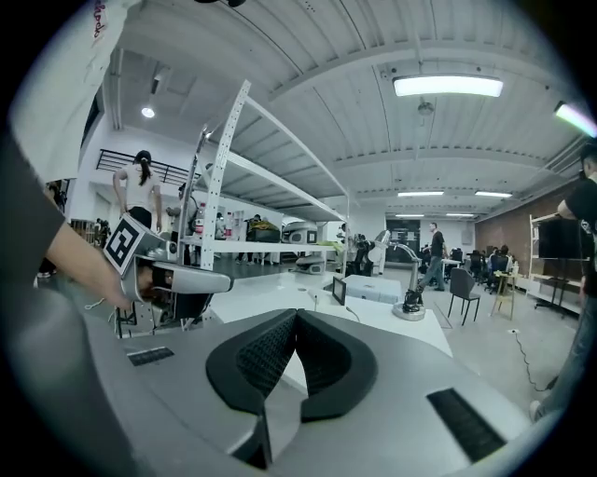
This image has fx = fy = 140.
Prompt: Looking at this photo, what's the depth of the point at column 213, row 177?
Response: around 20.2 in

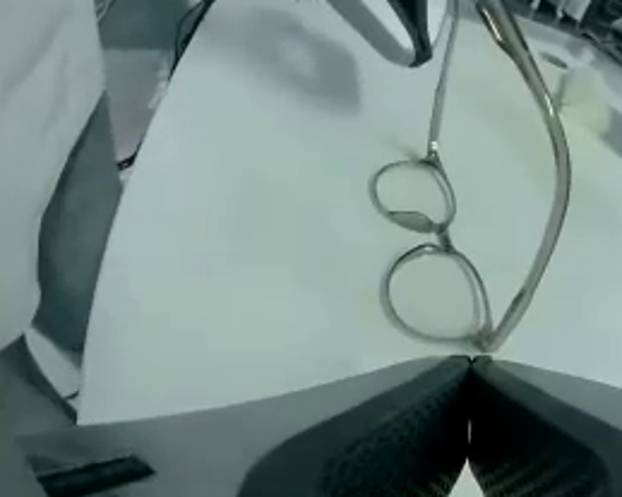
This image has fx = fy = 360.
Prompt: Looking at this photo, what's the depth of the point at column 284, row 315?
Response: around 6.9 in

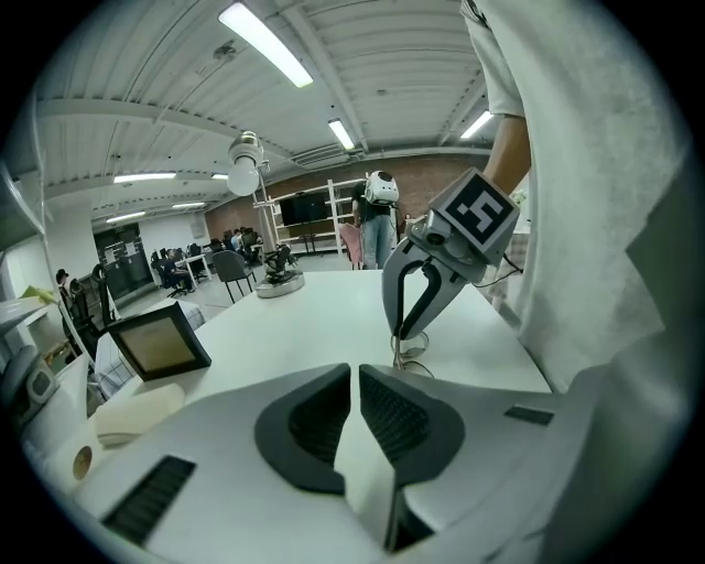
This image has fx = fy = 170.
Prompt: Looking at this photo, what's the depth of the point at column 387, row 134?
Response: around 122.2 in

